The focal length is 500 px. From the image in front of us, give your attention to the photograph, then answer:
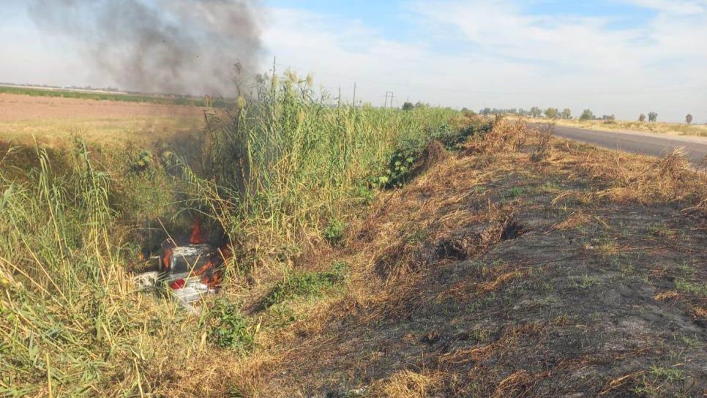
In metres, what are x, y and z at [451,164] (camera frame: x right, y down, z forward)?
(1.73, -0.60, 8.78)

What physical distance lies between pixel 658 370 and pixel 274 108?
5.39 m

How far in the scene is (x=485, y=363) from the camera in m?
3.34

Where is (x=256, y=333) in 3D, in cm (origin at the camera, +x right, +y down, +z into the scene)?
(-92, 127, 475)

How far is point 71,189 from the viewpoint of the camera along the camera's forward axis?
6.45m

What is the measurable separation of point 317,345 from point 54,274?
2.23 meters

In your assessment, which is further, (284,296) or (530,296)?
(284,296)

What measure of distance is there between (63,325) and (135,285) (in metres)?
1.41

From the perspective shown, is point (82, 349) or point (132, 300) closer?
point (82, 349)

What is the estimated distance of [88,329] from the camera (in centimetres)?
360

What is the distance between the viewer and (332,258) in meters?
6.72

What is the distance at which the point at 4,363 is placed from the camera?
3.12 m

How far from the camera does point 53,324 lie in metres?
3.43

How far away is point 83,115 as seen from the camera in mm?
22781

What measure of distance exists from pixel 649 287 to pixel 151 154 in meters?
10.2

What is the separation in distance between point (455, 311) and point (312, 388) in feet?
4.38

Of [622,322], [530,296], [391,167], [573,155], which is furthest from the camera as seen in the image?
[391,167]

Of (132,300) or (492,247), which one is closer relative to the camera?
(132,300)

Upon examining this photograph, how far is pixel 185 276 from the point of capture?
6762mm

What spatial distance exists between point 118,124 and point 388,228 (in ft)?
47.2

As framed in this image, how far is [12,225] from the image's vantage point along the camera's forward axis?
3855 mm

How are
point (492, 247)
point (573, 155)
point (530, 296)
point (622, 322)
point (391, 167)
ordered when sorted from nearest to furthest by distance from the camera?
point (622, 322), point (530, 296), point (492, 247), point (573, 155), point (391, 167)

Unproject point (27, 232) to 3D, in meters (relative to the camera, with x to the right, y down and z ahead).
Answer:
(-2.61, 0.27, 4.01)
